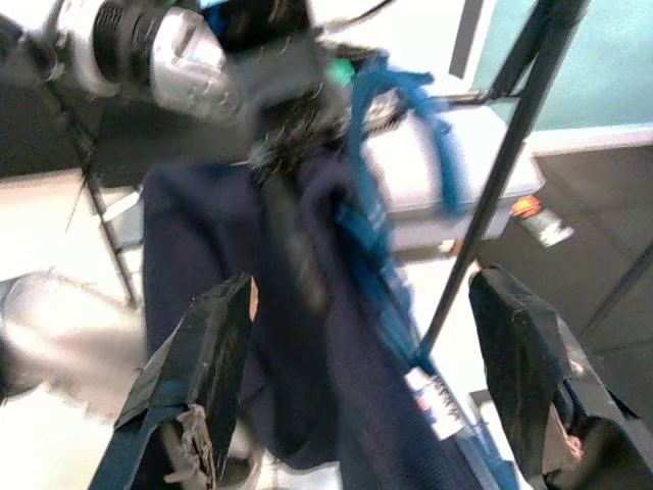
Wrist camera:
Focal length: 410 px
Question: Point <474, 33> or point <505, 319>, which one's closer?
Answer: Point <505, 319>.

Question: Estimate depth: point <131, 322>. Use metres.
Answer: 0.358 m.

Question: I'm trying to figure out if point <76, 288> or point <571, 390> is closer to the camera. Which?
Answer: Point <571, 390>.

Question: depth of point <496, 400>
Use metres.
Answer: 0.087 m.

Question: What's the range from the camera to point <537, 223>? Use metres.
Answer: 1.110 m.

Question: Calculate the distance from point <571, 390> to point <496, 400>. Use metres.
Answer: 0.025 m.

